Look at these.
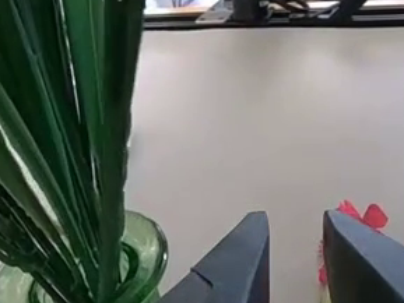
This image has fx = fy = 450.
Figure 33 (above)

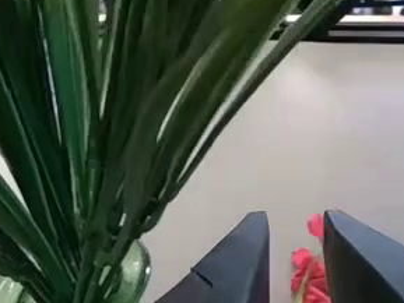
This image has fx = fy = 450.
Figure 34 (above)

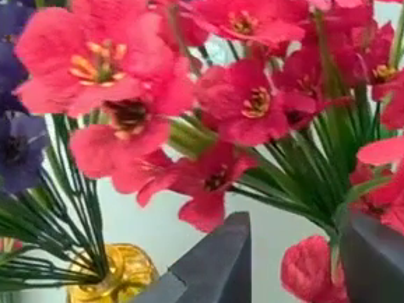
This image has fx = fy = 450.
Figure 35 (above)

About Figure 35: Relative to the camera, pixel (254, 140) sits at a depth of 0.142 m.
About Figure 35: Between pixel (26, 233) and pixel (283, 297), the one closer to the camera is pixel (26, 233).
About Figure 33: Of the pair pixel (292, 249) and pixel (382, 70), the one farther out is pixel (382, 70).
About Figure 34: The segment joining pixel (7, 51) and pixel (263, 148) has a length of 0.363 m.
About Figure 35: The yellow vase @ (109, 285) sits 0.348 m from the camera.
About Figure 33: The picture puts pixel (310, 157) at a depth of 0.398 m.
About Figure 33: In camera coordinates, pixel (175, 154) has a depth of 0.433 m.
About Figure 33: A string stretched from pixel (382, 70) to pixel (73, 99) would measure 0.493 m.
